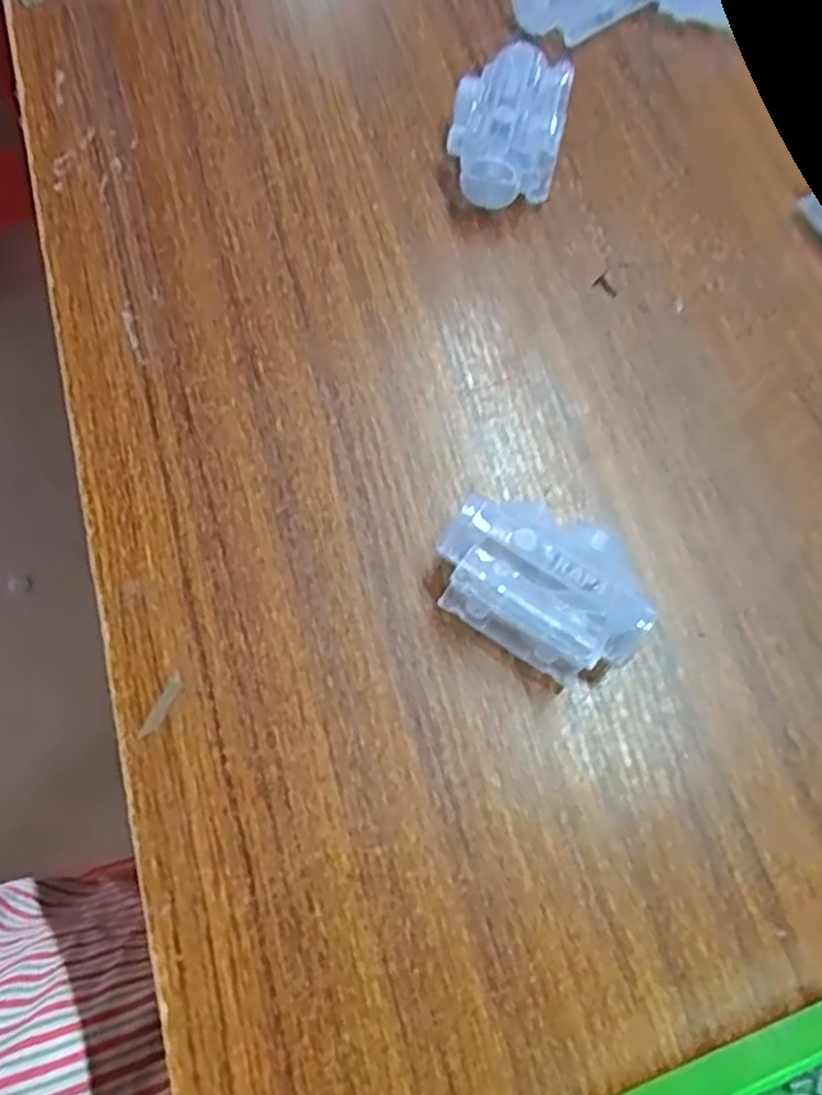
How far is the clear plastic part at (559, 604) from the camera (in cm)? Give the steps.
Opposite edges: (450, 520), (638, 647)
True span ~ 7.3 cm
Span in the image = sqrt((638 - 450)**2 + (647 - 520)**2) = 227 px
Focal length ~ 800 px
Distance = focal length * true span / span in the image = 800 * 7.3 / 227 = 25.7 cm
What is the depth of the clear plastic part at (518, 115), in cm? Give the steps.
Opposite edges: (524, 41), (486, 211)
True span ~ 7.2 cm
Span in the image = sqrt((524 - 486)**2 + (211 - 41)**2) = 174 px
Distance = focal length * true span / span in the image = 800 * 7.2 / 174 = 33.1 cm
